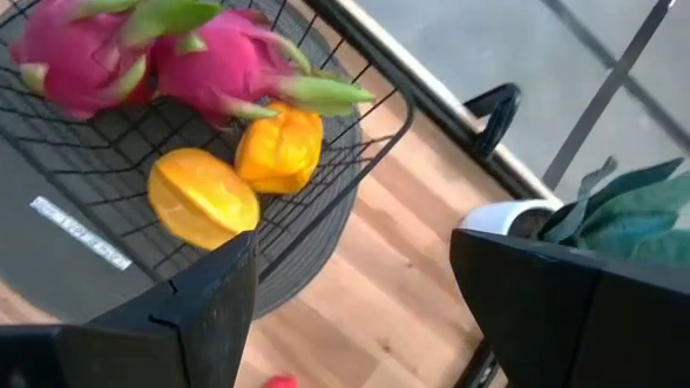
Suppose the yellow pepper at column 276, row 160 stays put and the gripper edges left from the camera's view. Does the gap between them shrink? yes
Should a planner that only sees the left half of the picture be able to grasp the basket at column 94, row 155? yes
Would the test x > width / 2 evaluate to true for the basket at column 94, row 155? no
